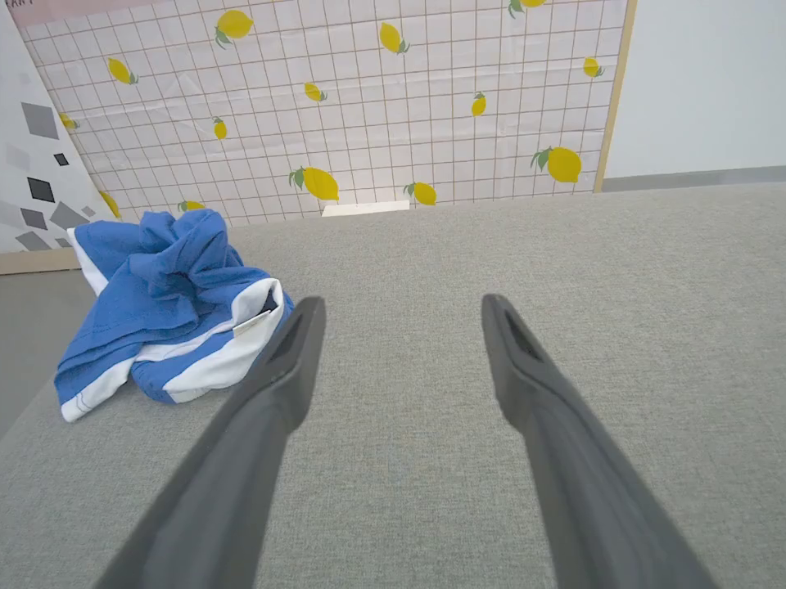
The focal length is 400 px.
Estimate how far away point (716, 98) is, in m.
1.008
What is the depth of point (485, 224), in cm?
43.6
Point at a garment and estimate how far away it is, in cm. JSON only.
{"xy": [166, 302], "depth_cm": 30.4}
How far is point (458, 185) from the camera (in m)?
0.973
